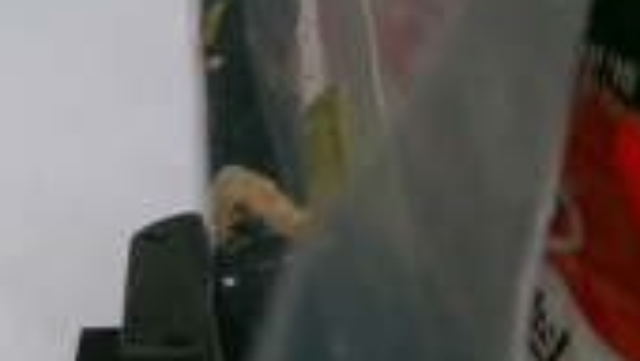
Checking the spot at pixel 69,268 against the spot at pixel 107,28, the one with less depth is the spot at pixel 69,268.
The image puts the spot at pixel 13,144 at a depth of 392 millimeters.
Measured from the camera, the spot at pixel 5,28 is 433 millimeters away.
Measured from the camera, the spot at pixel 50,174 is 384 millimeters away.
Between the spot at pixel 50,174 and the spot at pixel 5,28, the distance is 104 millimeters.
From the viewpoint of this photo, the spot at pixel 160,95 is 418 millimeters away.
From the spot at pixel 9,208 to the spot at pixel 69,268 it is 45 millimeters.
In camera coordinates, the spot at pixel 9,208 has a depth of 372 millimeters.
